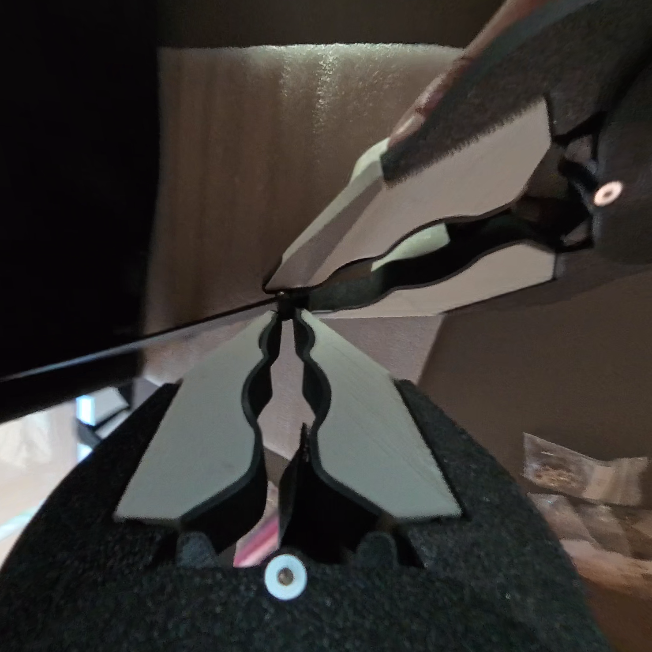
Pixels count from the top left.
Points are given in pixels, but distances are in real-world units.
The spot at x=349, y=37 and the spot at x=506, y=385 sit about 23.7 centimeters from each other.
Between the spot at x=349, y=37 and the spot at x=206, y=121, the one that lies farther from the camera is the spot at x=206, y=121.
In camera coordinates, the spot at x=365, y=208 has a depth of 11.7 centimeters.
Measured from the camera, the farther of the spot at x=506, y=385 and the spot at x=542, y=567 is the spot at x=506, y=385.
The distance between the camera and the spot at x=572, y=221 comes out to 12.8 centimeters.
